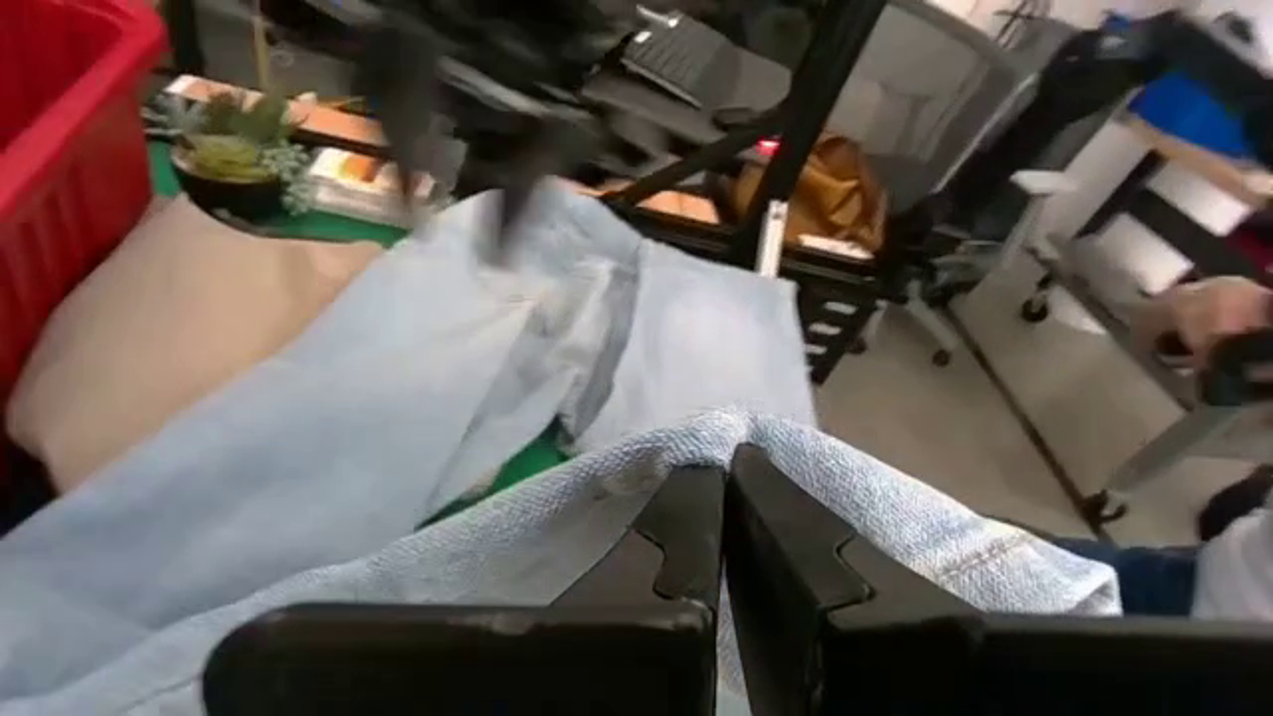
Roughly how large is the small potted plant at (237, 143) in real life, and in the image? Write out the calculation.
True span ≈ 12.9 cm
Edges: (233, 91), (243, 218)
Span in pixels = sqrt((243 - 233)^2 + (218 - 91)^2) = 127 px
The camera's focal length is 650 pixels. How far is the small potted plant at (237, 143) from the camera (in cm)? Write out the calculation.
Depth = focal length * true span / span in pixels = 650 * 12.9 / 127 = 66.0 cm
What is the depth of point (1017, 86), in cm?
127.3
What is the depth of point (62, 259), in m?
0.39
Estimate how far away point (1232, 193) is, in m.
1.75
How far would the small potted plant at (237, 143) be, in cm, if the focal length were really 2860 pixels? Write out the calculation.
Depth = focal length * true span / span in pixels = 2860 * 12.9 / 127 = 290.5 cm
